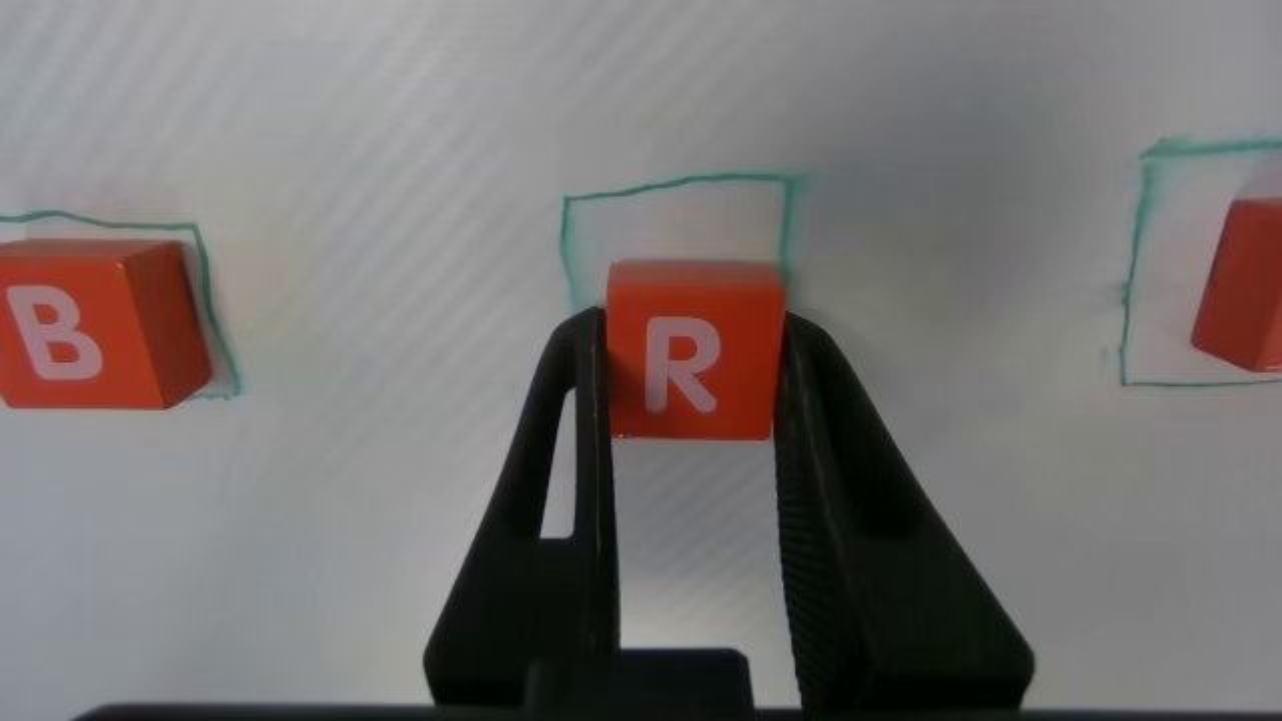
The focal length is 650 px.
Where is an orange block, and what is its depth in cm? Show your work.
Pixel: (1252, 291)
Edge pixels: (1236, 199), (1236, 365)
Size in the image = 365 − 199 = 166 px
Actual size ≈ 3.1 cm
Depth = focal length × actual size / size in the image = 650 × 3.1 / 166 = 12.1 cm
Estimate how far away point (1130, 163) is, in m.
0.117
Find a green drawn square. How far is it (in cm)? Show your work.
Pixel: (678, 231)
Edge pixels: (562, 256), (789, 218)
Size in the image = √((789 − 562)² + (256 − 218)²) = 230 px
Actual size ≈ 4.3 cm
Depth = focal length × actual size / size in the image = 650 × 4.3 / 230 = 12.2 cm
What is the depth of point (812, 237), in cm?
12.2
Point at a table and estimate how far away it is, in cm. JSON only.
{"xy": [401, 121], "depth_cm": 11.4}
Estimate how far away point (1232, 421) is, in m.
0.137
